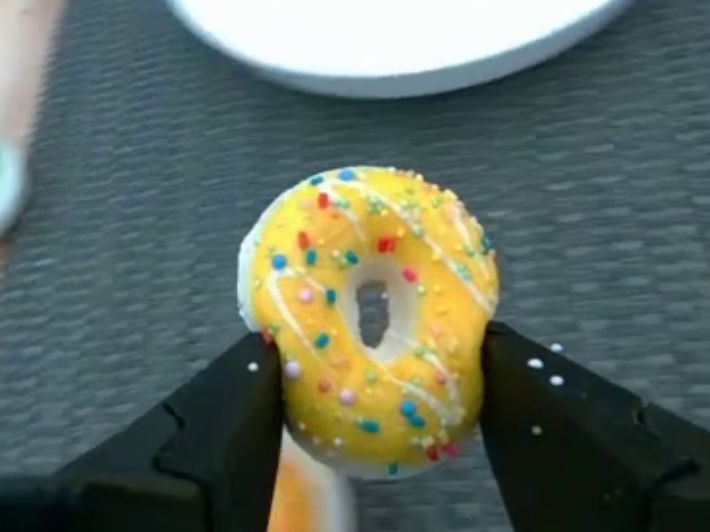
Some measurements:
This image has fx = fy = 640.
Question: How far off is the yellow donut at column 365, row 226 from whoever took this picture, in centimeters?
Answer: 9.9

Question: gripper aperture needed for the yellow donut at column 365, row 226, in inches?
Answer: 1.4

